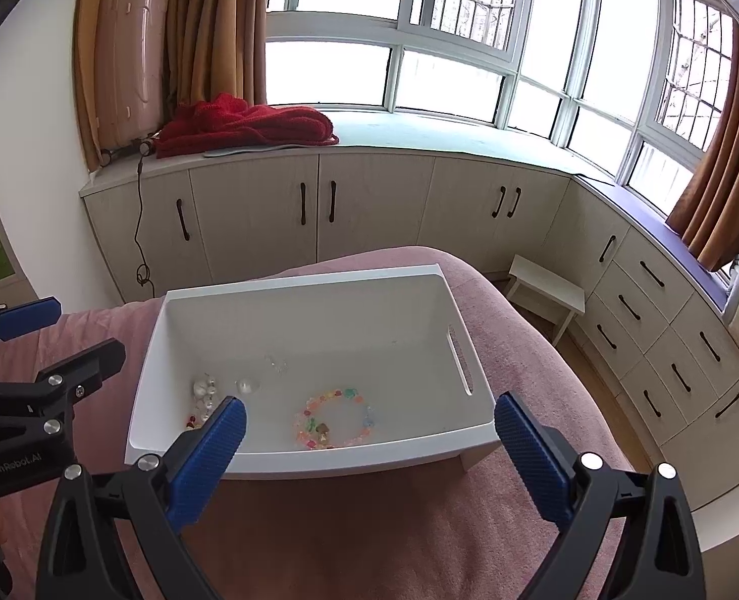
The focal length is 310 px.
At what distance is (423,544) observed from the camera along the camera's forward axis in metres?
0.206

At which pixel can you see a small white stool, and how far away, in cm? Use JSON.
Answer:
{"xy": [548, 289], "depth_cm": 105.7}

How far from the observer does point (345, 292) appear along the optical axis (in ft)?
0.981

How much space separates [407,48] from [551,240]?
1.111m

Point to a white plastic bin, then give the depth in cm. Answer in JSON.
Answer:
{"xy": [447, 302], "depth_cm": 29.0}

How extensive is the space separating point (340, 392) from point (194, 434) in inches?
9.59

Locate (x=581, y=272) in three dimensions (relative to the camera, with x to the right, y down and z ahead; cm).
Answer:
(89.8, -12.1, 109.2)

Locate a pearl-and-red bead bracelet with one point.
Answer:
(204, 395)

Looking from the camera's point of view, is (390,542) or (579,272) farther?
(579,272)

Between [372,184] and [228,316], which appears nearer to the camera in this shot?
[228,316]

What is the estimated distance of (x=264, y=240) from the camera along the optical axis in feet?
2.899

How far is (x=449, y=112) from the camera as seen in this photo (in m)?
1.384

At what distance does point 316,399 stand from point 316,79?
4.488 ft

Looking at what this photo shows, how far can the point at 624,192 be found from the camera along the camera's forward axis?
1.117m

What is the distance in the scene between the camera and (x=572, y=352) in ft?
3.718

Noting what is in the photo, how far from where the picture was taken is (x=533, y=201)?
3.563ft

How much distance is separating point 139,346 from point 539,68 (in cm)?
213.3

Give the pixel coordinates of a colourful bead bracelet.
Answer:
[334, 418]

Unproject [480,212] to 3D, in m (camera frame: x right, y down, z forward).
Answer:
(0.407, -0.321, 1.055)

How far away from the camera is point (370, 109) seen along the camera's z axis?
49.68 inches

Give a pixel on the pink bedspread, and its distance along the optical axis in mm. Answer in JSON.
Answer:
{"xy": [372, 552], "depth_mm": 202}
